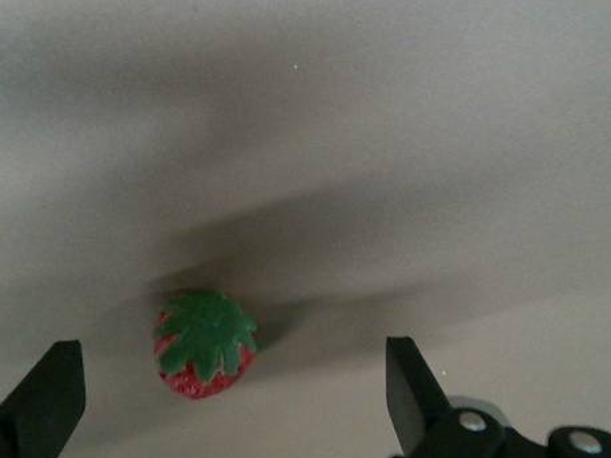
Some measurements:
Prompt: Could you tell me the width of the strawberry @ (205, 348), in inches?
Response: 1.2 inches

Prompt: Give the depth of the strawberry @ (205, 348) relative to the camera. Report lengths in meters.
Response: 0.150 meters

